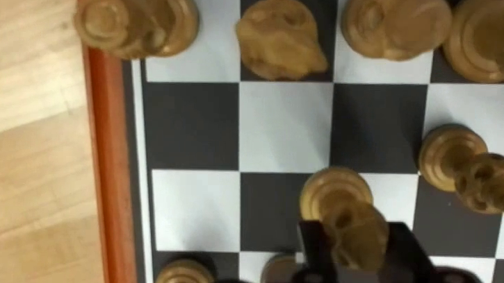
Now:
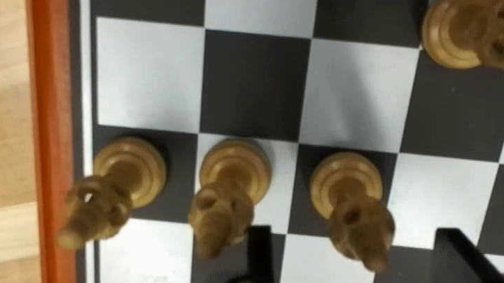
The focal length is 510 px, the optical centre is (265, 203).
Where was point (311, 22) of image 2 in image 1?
[326, 160]
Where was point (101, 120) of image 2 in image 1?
[158, 247]
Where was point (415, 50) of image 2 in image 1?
[415, 176]
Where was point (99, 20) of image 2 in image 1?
[154, 171]
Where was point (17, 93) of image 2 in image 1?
[86, 224]
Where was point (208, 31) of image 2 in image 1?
[242, 174]
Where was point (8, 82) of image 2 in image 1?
[79, 216]
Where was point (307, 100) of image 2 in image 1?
hidden
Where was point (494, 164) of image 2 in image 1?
[491, 259]
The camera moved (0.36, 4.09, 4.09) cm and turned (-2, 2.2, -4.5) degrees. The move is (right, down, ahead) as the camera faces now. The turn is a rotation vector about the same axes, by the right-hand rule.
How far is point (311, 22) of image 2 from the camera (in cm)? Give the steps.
Match in image 1: (326, 160)
Lens distortion: small
Corrected for the turn = (326, 160) rotated by (2, -2.2, 4.5) degrees = (310, 146)
Disparity in y = 146 − 22 = 124 px
Pixels from centre = 146 − 203 = -57 px
Depth = (focal length × move down − pixels from centre × move ahead) ÷ disparity = (510 × 4.09 − (-57) × 4.09) ÷ 124 = (2085.9 − (-233.13)) ÷ 124 = 2319.03 ÷ 124 = 18.7 cm
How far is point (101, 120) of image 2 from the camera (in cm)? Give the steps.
Match in image 1: (158, 247)
Lens distortion: small
Corrected for the turn = (158, 247) rotated by (2, -2.2, 4.5) degrees = (135, 220)
Disparity in y = 220 − 120 = 100 px
Pixels from centre = 220 − 203 = 17 px
Depth = (focal length × move down − pixels from centre × move ahead) ÷ disparity = (510 × 4.09 − 17 × 4.09) ÷ 100 = (2085.9 − 69.53) ÷ 100 = 2016.37 ÷ 100 = 20.2 cm
